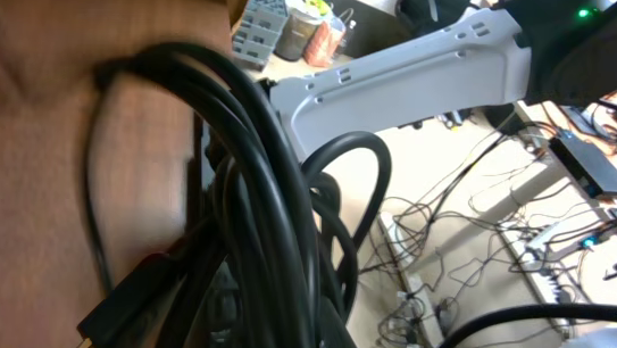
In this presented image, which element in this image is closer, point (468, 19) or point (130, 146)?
point (468, 19)

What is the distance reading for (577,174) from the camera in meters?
0.887

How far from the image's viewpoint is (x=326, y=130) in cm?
31.3

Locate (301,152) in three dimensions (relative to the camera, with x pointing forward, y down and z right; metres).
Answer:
(0.318, -0.018, -0.006)

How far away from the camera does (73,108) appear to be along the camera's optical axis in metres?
0.435

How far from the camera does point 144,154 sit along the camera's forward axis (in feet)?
1.452

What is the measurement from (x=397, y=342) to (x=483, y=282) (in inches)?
17.97

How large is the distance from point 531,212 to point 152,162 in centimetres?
168.6

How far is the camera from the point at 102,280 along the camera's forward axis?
0.332 metres

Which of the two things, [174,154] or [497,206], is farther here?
[497,206]

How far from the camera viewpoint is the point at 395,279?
63.87 inches

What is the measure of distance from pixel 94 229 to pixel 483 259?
161.2cm

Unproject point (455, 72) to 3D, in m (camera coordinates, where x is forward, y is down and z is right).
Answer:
(0.284, -0.077, 0.110)

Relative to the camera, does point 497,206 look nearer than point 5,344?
No

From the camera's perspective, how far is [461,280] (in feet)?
5.097

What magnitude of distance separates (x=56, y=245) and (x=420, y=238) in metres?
1.580

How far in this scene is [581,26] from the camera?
254 millimetres

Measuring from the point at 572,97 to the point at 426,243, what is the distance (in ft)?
4.851

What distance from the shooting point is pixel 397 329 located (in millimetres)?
1469

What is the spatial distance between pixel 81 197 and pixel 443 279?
1493 millimetres

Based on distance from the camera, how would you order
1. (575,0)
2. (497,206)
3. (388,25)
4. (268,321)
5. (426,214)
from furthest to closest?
(388,25)
(426,214)
(497,206)
(575,0)
(268,321)

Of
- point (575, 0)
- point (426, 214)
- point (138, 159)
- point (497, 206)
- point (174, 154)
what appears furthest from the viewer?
point (426, 214)

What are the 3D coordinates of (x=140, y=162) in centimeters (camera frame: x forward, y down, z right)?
(43.2, -1.4, -20.0)
